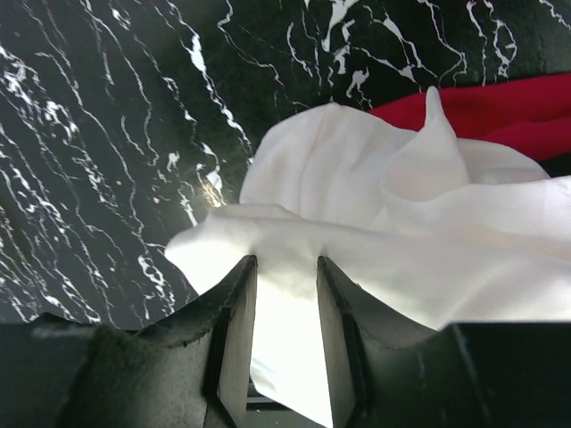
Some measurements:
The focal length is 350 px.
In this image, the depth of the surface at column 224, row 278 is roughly 0.11 m.
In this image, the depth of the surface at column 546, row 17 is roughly 0.21 m.
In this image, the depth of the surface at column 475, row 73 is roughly 0.23 m.
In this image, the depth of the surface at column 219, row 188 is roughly 0.34 m.
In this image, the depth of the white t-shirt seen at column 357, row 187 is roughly 0.18 m.
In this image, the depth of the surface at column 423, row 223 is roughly 0.16 m.
